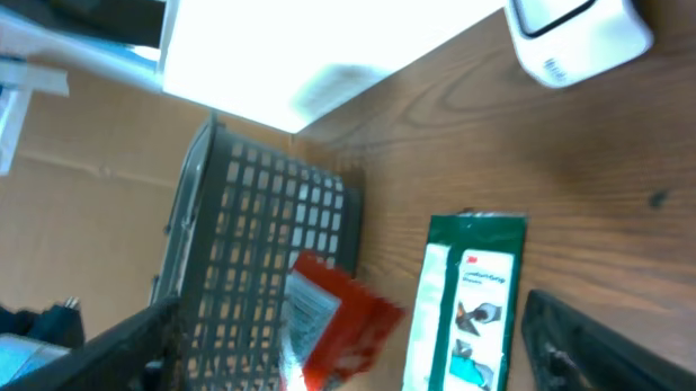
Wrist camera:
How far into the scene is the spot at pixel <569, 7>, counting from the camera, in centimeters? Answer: 30.4 centimeters
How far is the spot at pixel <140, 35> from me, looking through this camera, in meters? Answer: 0.820 meters
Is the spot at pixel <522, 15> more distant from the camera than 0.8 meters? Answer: no
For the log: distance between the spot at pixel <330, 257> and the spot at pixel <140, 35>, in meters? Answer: 0.683 meters
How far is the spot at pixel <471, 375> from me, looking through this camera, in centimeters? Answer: 36.9 centimeters
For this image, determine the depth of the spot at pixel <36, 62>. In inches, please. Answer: 31.2 inches
